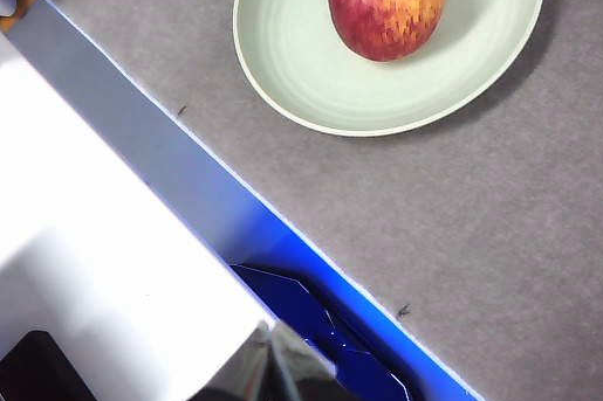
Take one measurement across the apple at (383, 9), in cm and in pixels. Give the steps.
Real size ≈ 6.5 cm
Edges: (329, 9), (442, 9)
Size in pixels = 442 - 329 = 113 px
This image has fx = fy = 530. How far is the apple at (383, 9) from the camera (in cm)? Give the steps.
Distance from the camera = focal length * real size / size in pixels = 530 * 6.5 / 113 = 30.5 cm
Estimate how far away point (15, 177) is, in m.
0.425
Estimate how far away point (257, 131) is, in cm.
37.6
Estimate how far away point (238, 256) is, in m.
1.196
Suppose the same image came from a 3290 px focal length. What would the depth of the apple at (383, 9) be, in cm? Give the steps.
Distance from the camera = focal length * real size / size in pixels = 3290 * 6.5 / 113 = 189.2 cm
